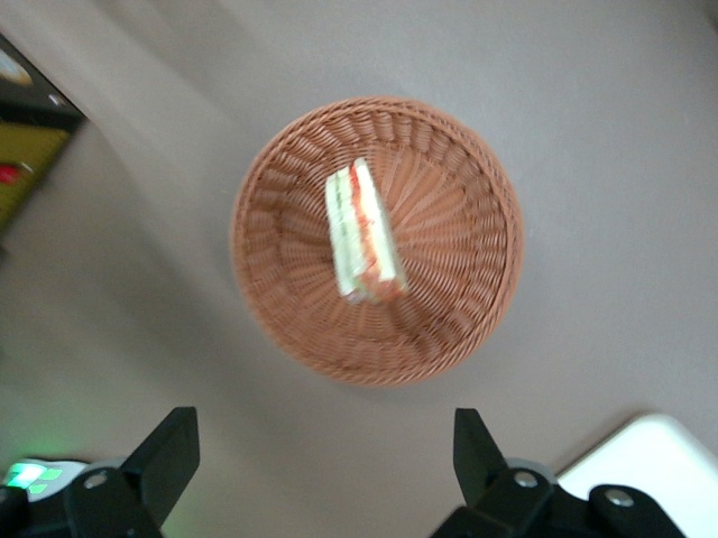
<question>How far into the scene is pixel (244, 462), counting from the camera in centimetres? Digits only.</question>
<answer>56.7</answer>
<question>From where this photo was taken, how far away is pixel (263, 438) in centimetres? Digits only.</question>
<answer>55.6</answer>
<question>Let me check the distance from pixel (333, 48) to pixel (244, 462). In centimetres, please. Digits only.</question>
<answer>50.9</answer>
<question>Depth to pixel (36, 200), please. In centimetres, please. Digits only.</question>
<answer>51.7</answer>
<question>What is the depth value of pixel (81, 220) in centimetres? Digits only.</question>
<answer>51.7</answer>
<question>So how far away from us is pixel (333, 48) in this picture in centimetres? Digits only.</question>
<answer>44.8</answer>
